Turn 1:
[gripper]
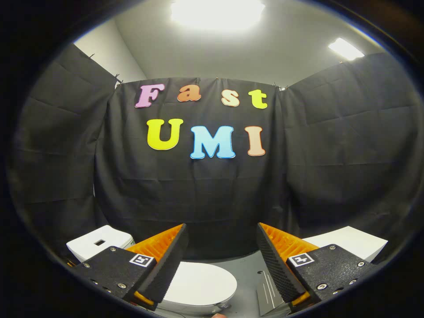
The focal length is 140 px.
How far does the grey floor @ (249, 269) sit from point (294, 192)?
~33.0 inches.
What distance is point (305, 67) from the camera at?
~73.9 inches.
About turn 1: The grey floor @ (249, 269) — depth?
~32.5 inches.
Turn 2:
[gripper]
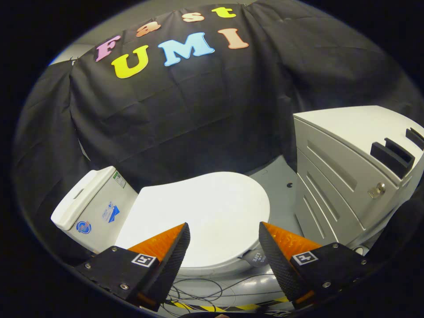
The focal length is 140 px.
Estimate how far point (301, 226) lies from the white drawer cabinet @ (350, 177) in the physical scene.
~18.0 inches.
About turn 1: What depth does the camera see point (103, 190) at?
~38.4 inches.
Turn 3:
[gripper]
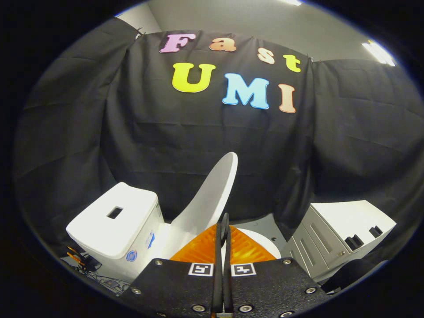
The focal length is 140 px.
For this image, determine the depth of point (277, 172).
~44.4 inches.
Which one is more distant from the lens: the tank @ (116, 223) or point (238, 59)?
Point (238, 59).
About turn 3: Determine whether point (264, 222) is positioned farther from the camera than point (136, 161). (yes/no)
Yes.
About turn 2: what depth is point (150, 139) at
~37.4 inches.
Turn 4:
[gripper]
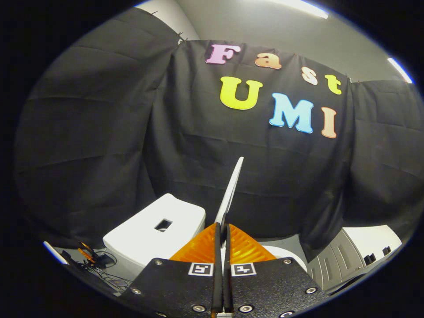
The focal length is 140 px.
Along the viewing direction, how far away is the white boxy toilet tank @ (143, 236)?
~10.7 inches.
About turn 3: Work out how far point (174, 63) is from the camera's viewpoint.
~34.7 inches.
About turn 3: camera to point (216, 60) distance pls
~35.9 inches.
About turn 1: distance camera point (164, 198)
~40.8 inches.
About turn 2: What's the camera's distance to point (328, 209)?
~9.4 inches.
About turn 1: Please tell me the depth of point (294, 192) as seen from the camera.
~37.0 inches.
